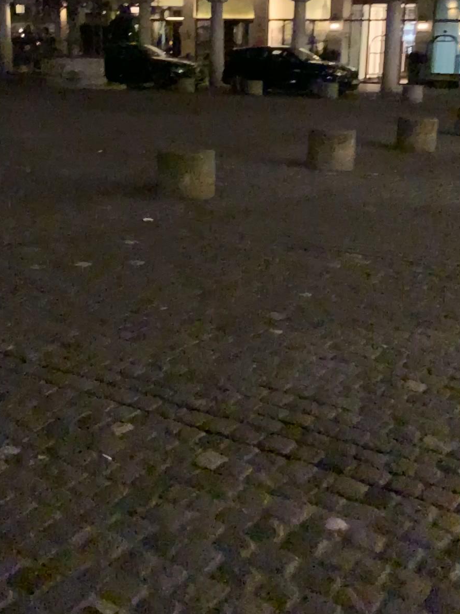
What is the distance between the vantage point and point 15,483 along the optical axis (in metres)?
2.45

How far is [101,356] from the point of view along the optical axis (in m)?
3.41

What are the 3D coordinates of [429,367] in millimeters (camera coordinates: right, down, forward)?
(804, 243, 3332)

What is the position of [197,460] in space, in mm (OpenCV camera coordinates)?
(-99, 471, 2582)

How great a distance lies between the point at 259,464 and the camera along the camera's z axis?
257cm

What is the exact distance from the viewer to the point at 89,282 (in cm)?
443

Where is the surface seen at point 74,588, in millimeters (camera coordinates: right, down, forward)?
(-368, 661, 2007)

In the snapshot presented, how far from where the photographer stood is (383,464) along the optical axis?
258 centimetres

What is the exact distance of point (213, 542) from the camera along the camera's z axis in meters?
2.18

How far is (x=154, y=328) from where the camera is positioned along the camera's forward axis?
3.73 meters

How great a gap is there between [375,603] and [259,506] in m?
0.47

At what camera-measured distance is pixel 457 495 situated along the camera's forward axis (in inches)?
95.0

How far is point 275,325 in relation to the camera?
150 inches
